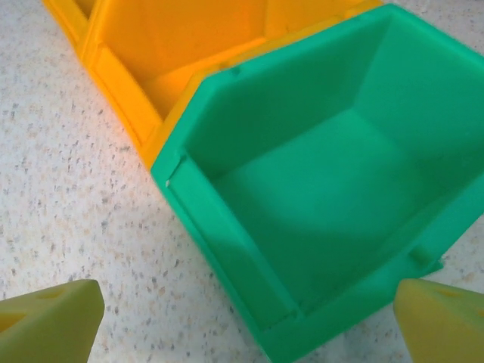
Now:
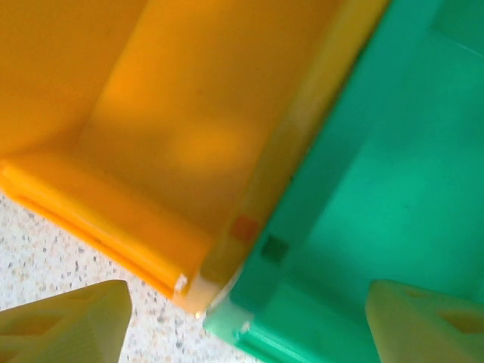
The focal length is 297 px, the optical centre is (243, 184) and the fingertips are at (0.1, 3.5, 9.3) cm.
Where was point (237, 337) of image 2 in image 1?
[166, 185]
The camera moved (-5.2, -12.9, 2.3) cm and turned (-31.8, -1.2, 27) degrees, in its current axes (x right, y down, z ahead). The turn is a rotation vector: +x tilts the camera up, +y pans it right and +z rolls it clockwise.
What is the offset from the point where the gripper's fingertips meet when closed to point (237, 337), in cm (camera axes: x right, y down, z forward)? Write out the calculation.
In image 1: (166, 185)
Lens distortion: small
Corrected for the turn = (166, 185) rotated by (31.8, 1.2, -27) degrees = (131, 51)
Shift in y = 51 - 337 = -286 px
Pixels from centre = 51 - 184 = -133 px
Depth = (focal length * move down - pixels from centre * move ahead) / shift = (297 * (-12.9) - (-133) * 2.3) / (-286) = (-3831.3 - (-305.9)) / (-286) = -3525.4 / (-286) = 12.3 cm
Right of the camera = (x - centre x) * depth / focal length = (237 - 243) * 12.3 / 297 = -0.2 cm
Down from the camera = (y - centre y) * depth / focal length = (337 - 184) * 12.3 / 297 = 6.3 cm
From the fingertips = (right, down, depth) - fingertips = (-0.2, 6.3, 12.3) - (0.1, 3.5, 9.3) = (-0.3, 2.8, 3.0) cm
Would closing now pinch that exact spot? no
